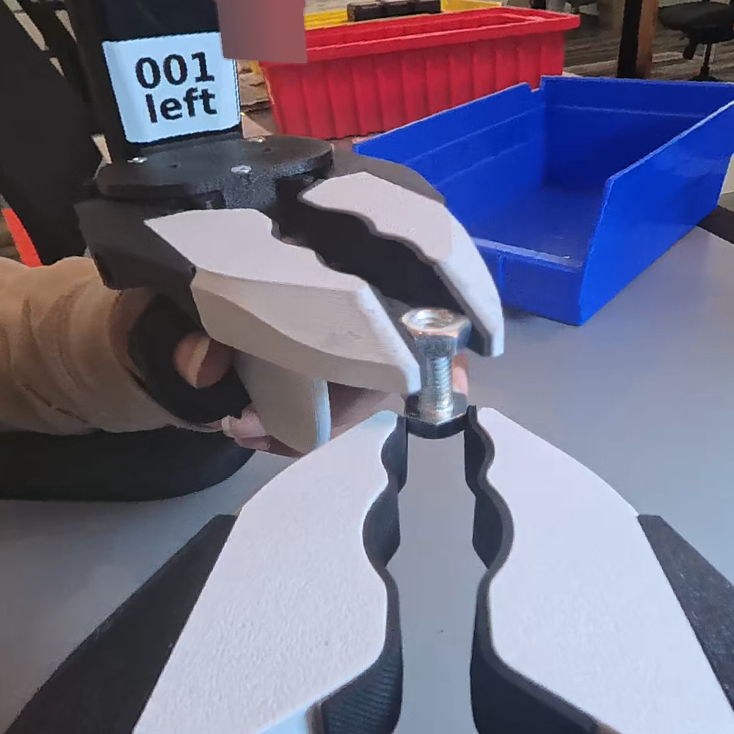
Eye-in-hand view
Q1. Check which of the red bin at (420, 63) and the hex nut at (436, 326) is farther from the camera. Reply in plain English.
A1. Between the red bin at (420, 63) and the hex nut at (436, 326), the object deeper in the scene is the red bin.

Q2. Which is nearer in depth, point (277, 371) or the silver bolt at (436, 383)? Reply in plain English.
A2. Between point (277, 371) and the silver bolt at (436, 383), the one that comes first in depth is the silver bolt at (436, 383).

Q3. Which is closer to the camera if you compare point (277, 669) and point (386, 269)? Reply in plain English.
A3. Depth-wise, of point (277, 669) and point (386, 269), the nearer is point (277, 669).

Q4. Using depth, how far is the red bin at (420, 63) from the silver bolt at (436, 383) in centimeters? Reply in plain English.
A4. The distance of the red bin at (420, 63) from the silver bolt at (436, 383) is about 79.7 centimeters.

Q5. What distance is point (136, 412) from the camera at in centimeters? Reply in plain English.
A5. The image puts point (136, 412) at a depth of 31.3 centimeters.

